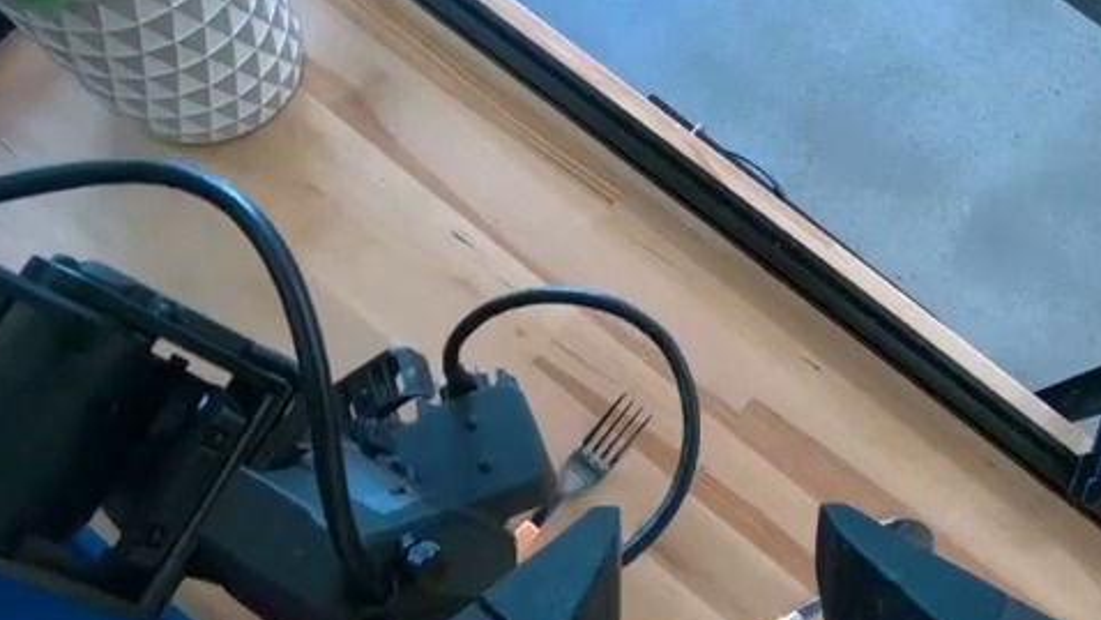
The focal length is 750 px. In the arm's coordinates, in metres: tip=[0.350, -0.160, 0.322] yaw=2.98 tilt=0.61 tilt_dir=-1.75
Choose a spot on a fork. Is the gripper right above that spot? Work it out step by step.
Fork: pixel (625, 418)
Spot straight below the gripper: (664, 582)
Gap right in the image ≈ -0.025 m
Gap up in the image ≈ 0.096 m
Image right, in the arm's axes = (cos(yaw), sin(yaw)) = (cos(2.98), sin(2.98)) = (-0.987, 0.161)
Image up, in the arm's axes = (-sin(yaw), cos(yaw)) = (-0.161, -0.987)
Move = gap right × image right + gap up × image up = -0.025 × (-0.987, 0.161) + 0.096 × (-0.161, -0.987) = (0.009, -0.099) m
Goal = tip + move = (0.350, -0.160) + (0.009, -0.099) = (0.359, -0.259) m
Distance to move = √(0.009² + (-0.099)²) = 0.099 m
Lined up (within 0.02 m)? 0.099 ≥ 0.02, so no
